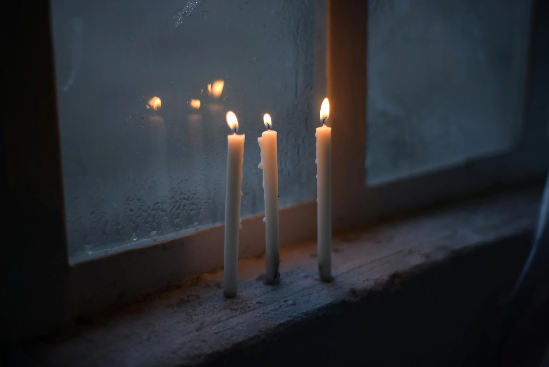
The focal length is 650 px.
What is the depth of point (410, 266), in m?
0.731
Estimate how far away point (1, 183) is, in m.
0.559
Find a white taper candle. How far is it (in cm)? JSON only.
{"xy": [233, 205], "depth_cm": 63.2}
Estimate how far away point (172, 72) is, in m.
0.655
